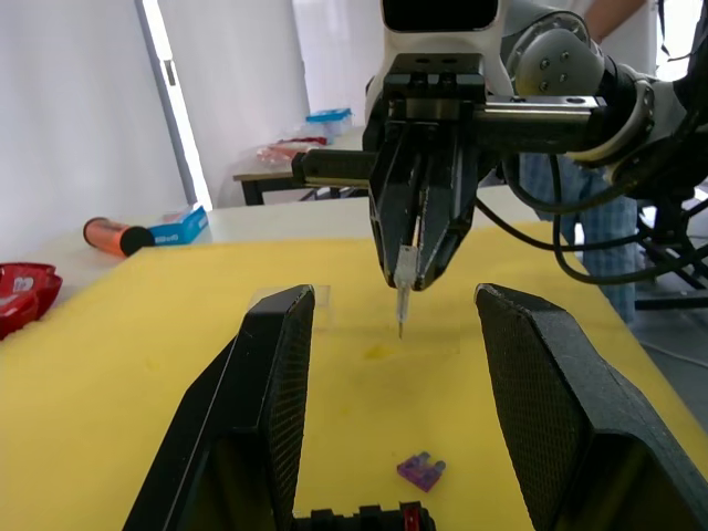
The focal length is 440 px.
**Question:** closest to cam between pixel (554,451) and pixel (622,91)?
**Answer:** pixel (554,451)

**Question:** Tell me the depth offset from pixel (445,198) to pixel (417,457).
**Answer:** 79 mm

**Question:** Let me know the depth of pixel (613,354).
**Answer:** 264 mm

**Question:** Depth reading at pixel (606,159)?
**Answer:** 277 mm

**Question:** I'd like the distance from the camera to pixel (545,362).
**Answer:** 66 mm

